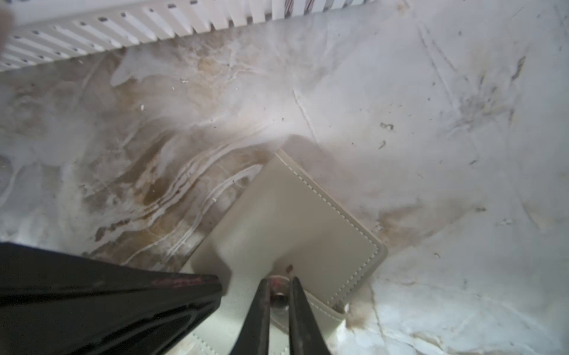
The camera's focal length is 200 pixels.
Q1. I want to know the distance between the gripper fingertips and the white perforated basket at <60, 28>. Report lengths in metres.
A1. 0.138 metres.

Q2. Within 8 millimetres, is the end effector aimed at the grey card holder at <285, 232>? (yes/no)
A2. No.

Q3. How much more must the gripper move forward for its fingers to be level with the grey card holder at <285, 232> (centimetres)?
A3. 1.6 centimetres.

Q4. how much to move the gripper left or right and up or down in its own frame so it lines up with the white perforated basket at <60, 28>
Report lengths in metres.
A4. Left by 0.088 metres, up by 0.101 metres.

